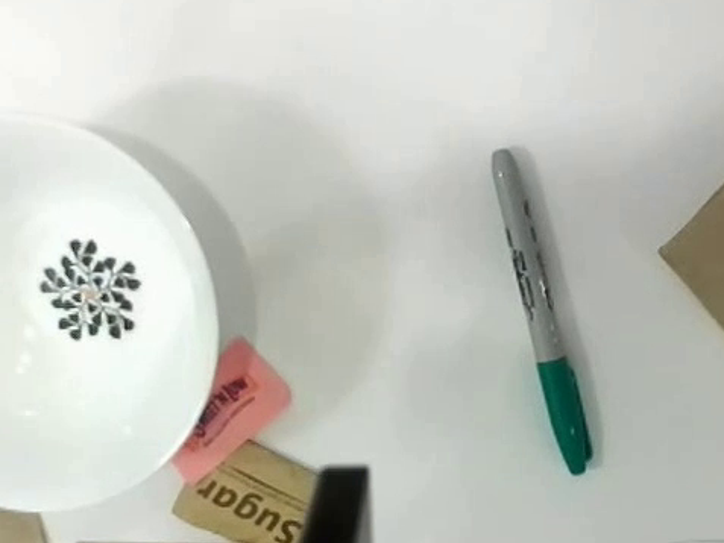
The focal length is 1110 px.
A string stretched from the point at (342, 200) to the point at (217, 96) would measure 6.5 cm.
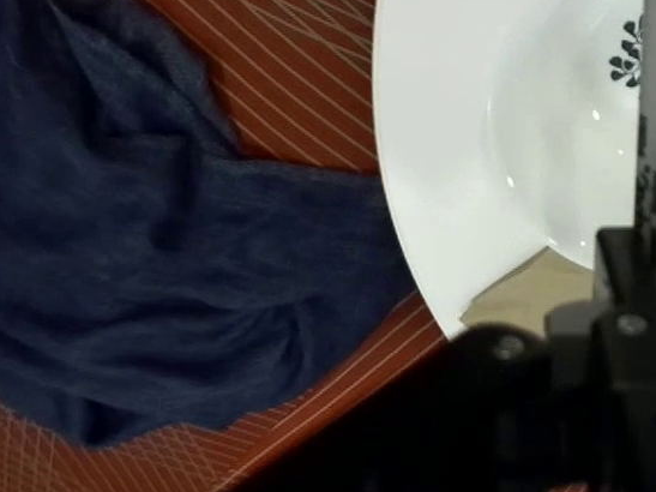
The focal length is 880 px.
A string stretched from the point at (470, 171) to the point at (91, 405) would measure 57.1 cm.
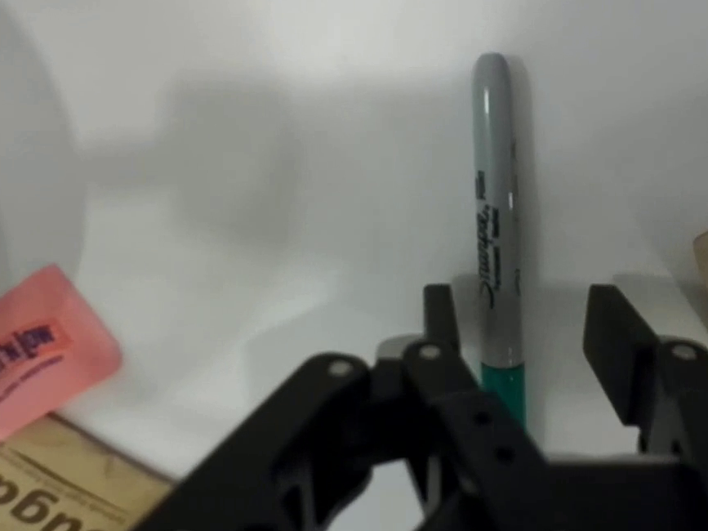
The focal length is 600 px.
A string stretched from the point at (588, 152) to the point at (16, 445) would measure 19.0 cm.
